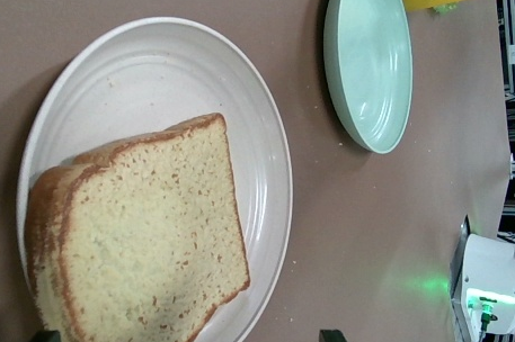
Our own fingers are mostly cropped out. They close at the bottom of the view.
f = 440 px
Q: With depth held fixed, what translation aligns the gripper with the pale green plate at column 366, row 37? [centimetres]
A: Right 17.1 cm / up 18.4 cm
Q: Is the pale green plate still farther away than 10 cm along the line the tool tip is pointing?
A: Yes
